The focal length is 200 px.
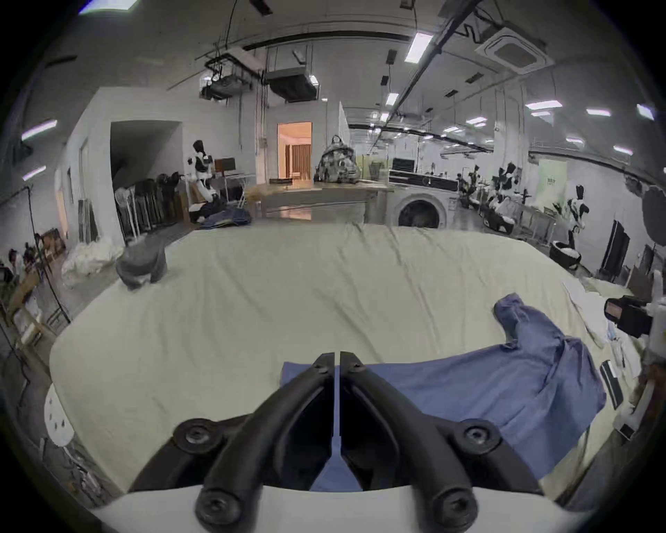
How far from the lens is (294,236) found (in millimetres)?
755

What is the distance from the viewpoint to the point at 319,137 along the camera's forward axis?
5.292 meters

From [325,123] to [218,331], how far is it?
6.576 meters

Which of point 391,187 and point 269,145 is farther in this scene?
point 269,145

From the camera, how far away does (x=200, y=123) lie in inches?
132.54

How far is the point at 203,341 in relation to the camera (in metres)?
0.292

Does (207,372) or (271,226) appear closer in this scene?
(207,372)

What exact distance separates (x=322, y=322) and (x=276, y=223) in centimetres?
68.8

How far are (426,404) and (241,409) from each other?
0.261m

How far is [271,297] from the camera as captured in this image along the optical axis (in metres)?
0.417

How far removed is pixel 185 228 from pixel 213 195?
0.818m

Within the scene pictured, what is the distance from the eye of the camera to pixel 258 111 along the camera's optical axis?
450.3cm

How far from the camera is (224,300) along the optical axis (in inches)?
15.46

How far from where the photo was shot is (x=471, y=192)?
5.382 metres

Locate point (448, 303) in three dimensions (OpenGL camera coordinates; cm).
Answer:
(27.4, -8.6, -41.6)

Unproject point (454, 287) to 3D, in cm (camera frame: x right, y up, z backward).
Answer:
(32.8, -5.6, -46.8)

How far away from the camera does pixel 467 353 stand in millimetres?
288

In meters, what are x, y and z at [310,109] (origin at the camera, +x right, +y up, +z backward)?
(-0.695, 4.921, -4.852)

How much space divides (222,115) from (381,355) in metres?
6.710

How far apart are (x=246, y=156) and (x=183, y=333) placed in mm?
6278

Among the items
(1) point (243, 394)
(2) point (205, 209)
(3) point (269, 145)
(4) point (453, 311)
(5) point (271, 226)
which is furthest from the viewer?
(3) point (269, 145)

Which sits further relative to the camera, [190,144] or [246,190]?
[190,144]

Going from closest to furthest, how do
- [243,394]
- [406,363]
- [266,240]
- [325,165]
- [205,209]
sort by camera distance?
1. [243,394]
2. [406,363]
3. [266,240]
4. [325,165]
5. [205,209]
